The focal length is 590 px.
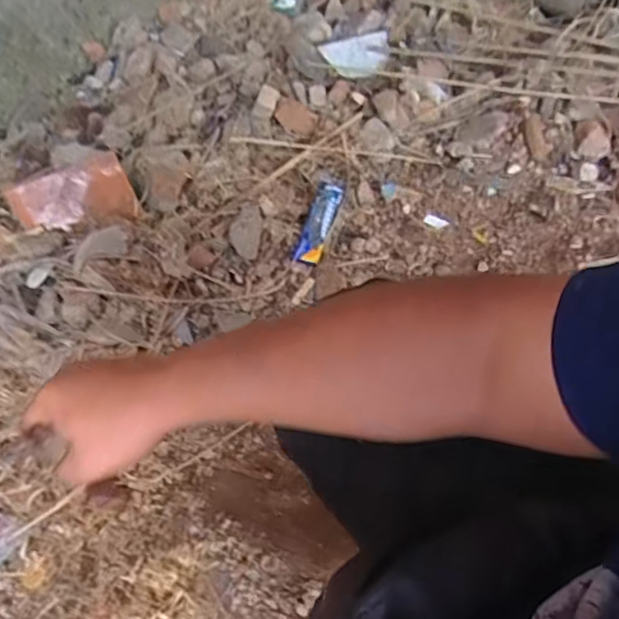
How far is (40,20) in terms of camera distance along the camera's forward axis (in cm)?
128.8

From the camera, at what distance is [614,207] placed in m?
1.036

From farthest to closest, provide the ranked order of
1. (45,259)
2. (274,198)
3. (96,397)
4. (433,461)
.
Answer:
(274,198) → (45,259) → (433,461) → (96,397)

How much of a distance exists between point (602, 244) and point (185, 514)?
79.5 cm

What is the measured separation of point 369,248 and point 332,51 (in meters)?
0.583

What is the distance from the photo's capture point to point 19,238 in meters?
1.042

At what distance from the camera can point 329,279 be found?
3.310 ft

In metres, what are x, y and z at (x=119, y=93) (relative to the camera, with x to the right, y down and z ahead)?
(-0.436, -0.497, 1.364)

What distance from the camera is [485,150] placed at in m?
1.129

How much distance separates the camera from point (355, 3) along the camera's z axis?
1475mm

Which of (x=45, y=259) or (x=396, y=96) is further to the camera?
(x=396, y=96)

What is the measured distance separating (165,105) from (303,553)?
0.951m

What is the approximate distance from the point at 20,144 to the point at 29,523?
807 mm

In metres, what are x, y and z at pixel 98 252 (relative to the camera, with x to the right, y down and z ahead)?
(-0.355, -0.096, 0.997)

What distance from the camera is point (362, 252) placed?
103.3 cm

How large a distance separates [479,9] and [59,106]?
978mm

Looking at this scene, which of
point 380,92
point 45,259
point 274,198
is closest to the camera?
point 45,259

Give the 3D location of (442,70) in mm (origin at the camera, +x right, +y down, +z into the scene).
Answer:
(279, -503, 1248)

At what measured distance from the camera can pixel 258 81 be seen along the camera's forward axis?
1336 millimetres

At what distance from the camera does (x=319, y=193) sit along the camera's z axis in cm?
110.8

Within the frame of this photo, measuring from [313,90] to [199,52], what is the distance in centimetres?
34.6

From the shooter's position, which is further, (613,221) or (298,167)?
(298,167)
